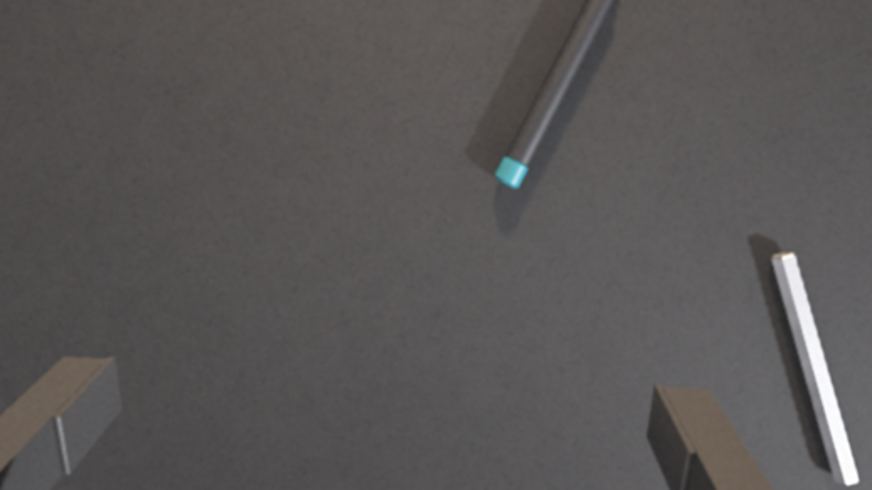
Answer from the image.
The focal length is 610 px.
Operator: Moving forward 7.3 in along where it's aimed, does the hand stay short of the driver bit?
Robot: No.
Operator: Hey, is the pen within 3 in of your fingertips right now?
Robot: No.
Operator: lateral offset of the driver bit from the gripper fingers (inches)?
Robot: Right 5.5 in.
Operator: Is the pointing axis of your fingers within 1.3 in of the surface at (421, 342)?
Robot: No.
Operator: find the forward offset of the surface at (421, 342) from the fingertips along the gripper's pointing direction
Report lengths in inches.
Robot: About 4.5 in.
